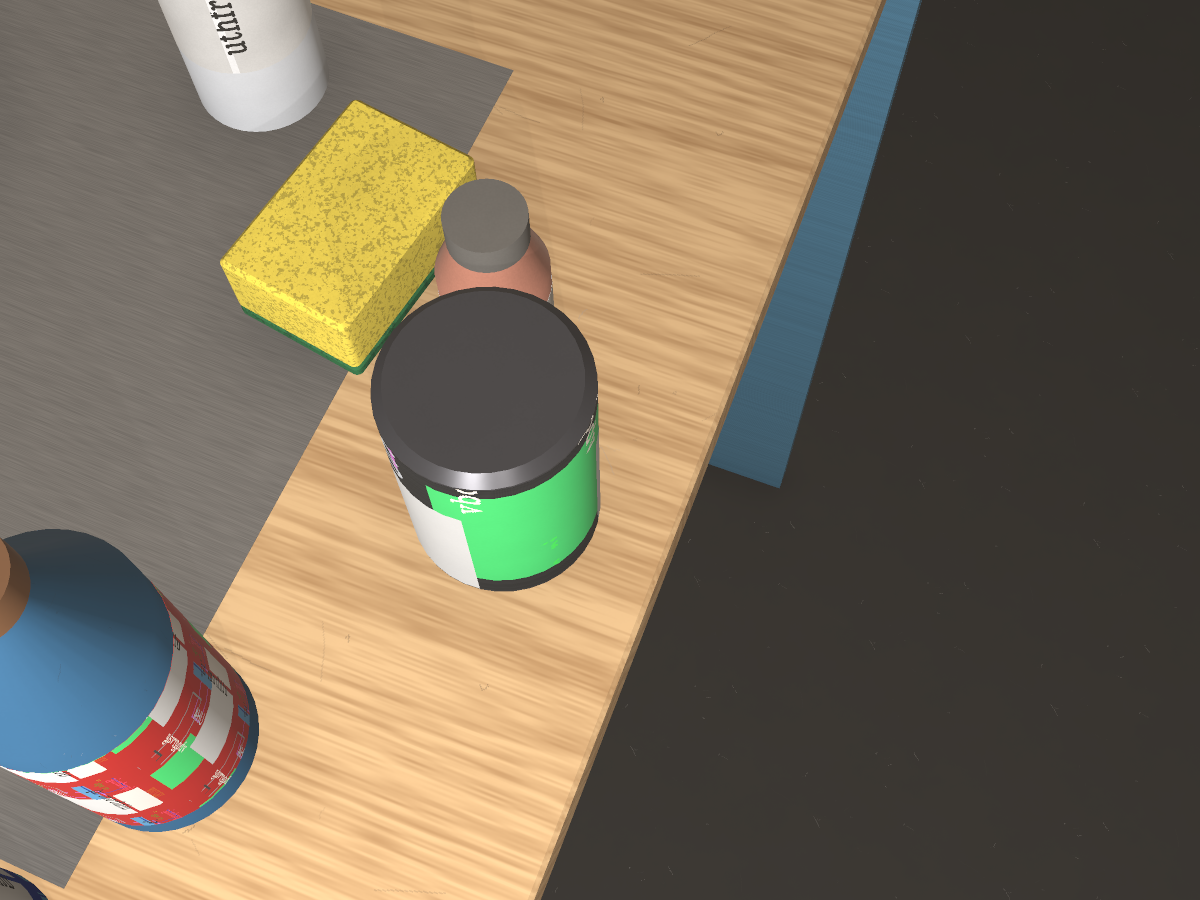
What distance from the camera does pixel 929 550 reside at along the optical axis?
4.796 ft

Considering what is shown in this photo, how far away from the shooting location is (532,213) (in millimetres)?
603

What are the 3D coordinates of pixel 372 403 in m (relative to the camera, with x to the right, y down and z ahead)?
(-0.074, -0.015, 0.448)

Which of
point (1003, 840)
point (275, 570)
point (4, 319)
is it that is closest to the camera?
point (275, 570)

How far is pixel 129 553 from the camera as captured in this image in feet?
1.77

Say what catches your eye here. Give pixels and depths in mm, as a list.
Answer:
- can [492, 434]: 439 mm

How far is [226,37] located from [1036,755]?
3.620 feet

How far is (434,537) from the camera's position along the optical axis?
0.50m

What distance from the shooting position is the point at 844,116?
3.029ft

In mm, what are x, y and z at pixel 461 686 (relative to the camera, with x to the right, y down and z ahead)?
(-52, 88, 518)

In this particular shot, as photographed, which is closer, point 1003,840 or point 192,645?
point 192,645

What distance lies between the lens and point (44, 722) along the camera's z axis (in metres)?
0.38

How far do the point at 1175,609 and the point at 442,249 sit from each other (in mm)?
1167

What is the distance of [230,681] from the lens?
0.48 meters

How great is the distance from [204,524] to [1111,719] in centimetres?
110.1

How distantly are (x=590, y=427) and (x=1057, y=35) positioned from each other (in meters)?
1.50

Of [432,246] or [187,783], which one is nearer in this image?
[187,783]

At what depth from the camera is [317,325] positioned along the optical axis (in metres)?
0.55
